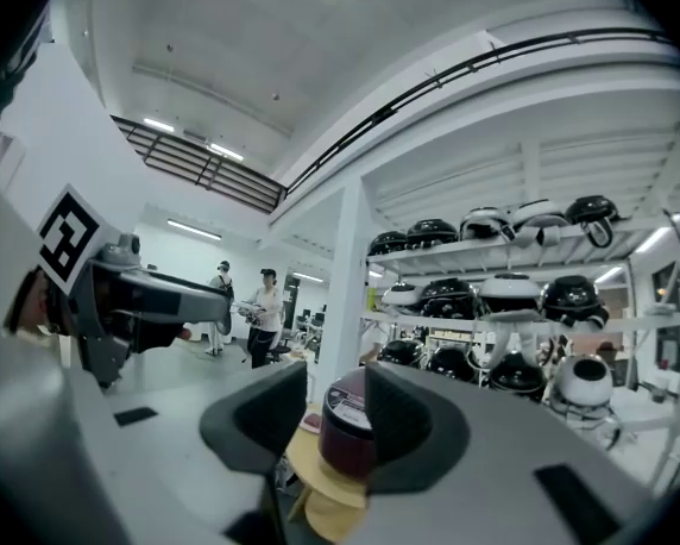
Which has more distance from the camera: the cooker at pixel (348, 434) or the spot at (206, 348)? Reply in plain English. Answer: The spot at (206, 348), by depth.
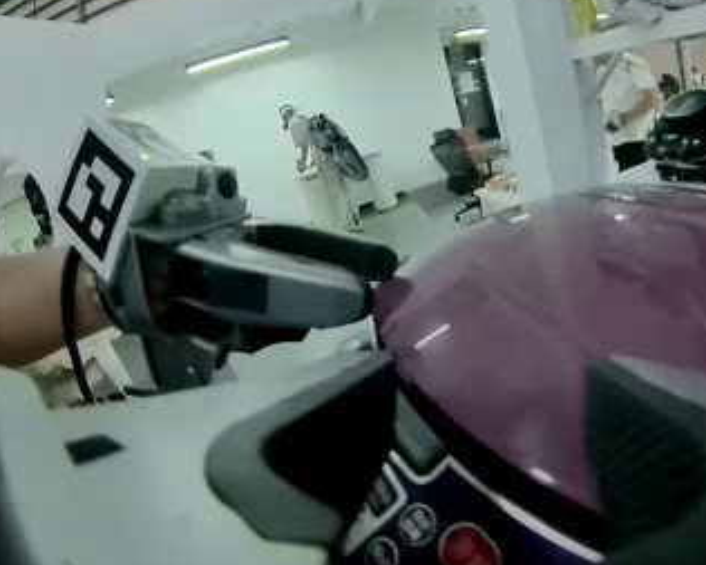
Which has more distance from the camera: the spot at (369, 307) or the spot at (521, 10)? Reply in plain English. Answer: The spot at (521, 10), by depth.
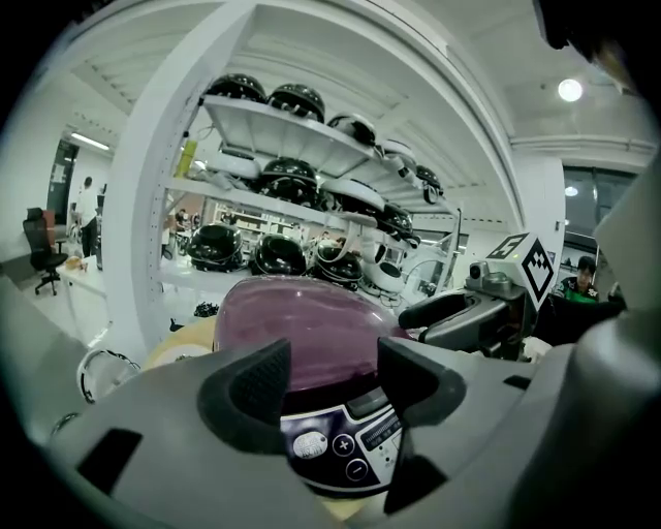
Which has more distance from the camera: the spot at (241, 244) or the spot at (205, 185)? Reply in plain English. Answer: The spot at (241, 244), by depth.
